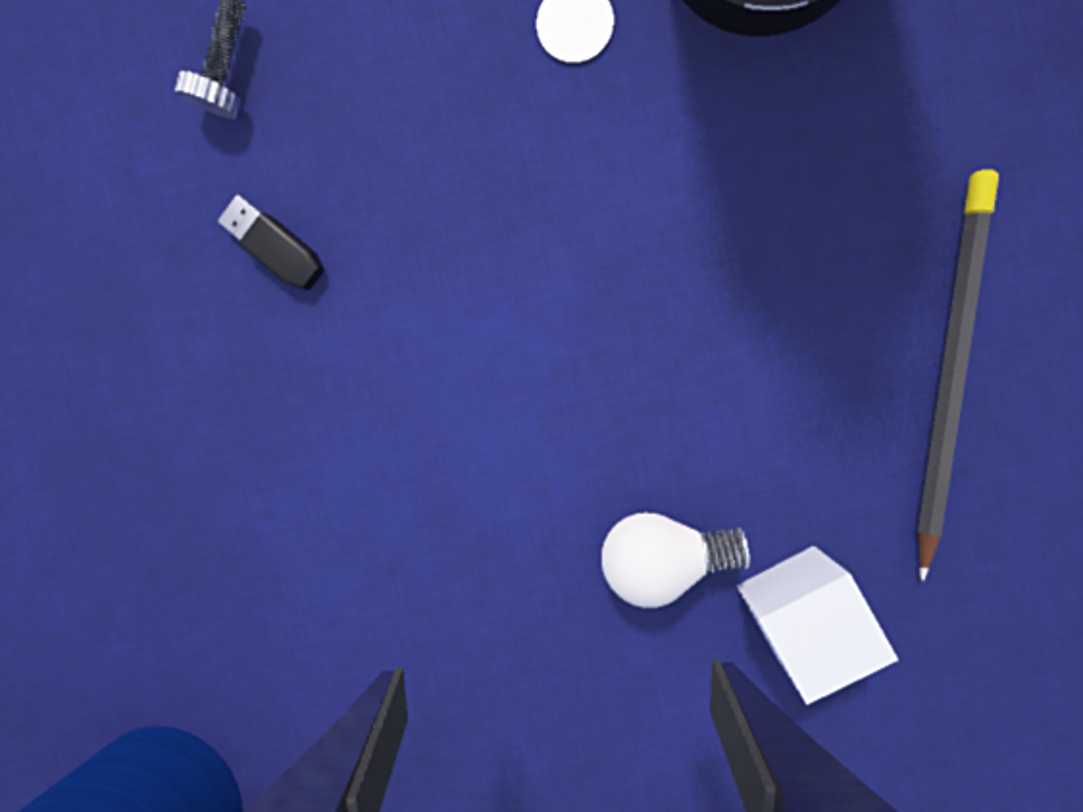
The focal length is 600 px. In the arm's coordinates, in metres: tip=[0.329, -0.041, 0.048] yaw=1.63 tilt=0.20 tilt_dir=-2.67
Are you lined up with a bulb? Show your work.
Bulb: at (666, 557)
Spot straight below the gripper: (575, 559)
Error right in the image ≈ 0.030 m
Error up in the image ≈ 0.009 m
Image right, in the arm's axes = (cos(yaw), sin(yaw)) = (cos(1.63), sin(1.63)) = (-0.059, 0.998)
Image up, in the arm's axes = (-sin(yaw), cos(yaw)) = (-0.998, -0.059)
Move = error right × image right + error up × image up = 0.030 × (-0.059, 0.998) + 0.009 × (-0.998, -0.059) = (-0.011, 0.029) m
Target = tip + move = (0.329, -0.041) + (-0.011, 0.029) = (0.318, -0.012) m
Length of the move = √((-0.011)² + 0.029²) = 0.031 m
Lined up (within 0.02 m)? 0.031 ≥ 0.02, so no
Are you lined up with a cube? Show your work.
Cube: at (816, 624)
Spot straight below the gripper: (575, 559)
Error right in the image ≈ 0.074 m
Error up in the image ≈ -0.011 m
Image right, in the arm's axes = (cos(yaw), sin(yaw)) = (cos(1.63), sin(1.63)) = (-0.059, 0.998)
Image up, in the arm's axes = (-sin(yaw), cos(yaw)) = (-0.998, -0.059)
Move = error right × image right + error up × image up = 0.074 × (-0.059, 0.998) + (-0.011) × (-0.998, -0.059) = (0.007, 0.075) m
Target = tip + move = (0.329, -0.041) + (0.007, 0.075) = (0.336, 0.034) m
Length of the move = √(0.007² + 0.075²) = 0.075 m
Lined up (within 0.02 m)? 0.075 ≥ 0.02, so no
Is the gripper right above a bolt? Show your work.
Bolt: at (216, 62)
Spot straight below the gripper: (575, 559)
Error right in the image ≈ -0.119 m
Error up in the image ≈ 0.176 m
Image right, in the arm's axes = (cos(yaw), sin(yaw)) = (cos(1.63), sin(1.63)) = (-0.059, 0.998)
Image up, in the arm's axes = (-sin(yaw), cos(yaw)) = (-0.998, -0.059)
Move = error right × image right + error up × image up = -0.119 × (-0.059, 0.998) + 0.176 × (-0.998, -0.059) = (-0.169, -0.129) m
Target = tip + move = (0.329, -0.041) + (-0.169, -0.129) = (0.160, -0.170) m
Length of the move = √((-0.169)² + (-0.129)²) = 0.213 m
Lined up (within 0.02 m)? 0.213 ≥ 0.02, so no
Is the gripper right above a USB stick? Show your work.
USB stick: at (272, 245)
Spot straight below the gripper: (575, 559)
Error right in the image ≈ -0.104 m
Error up in the image ≈ 0.114 m
Image right, in the arm's axes = (cos(yaw), sin(yaw)) = (cos(1.63), sin(1.63)) = (-0.059, 0.998)
Image up, in the arm's axes = (-sin(yaw), cos(yaw)) = (-0.998, -0.059)
Move = error right × image right + error up × image up = -0.104 × (-0.059, 0.998) + 0.114 × (-0.998, -0.059) = (-0.108, -0.111) m
Target = tip + move = (0.329, -0.041) + (-0.108, -0.111) = (0.221, -0.152) m
Length of the move = √((-0.108)² + (-0.111)²) = 0.155 m
Lined up (within 0.02 m)? 0.155 ≥ 0.02, so no
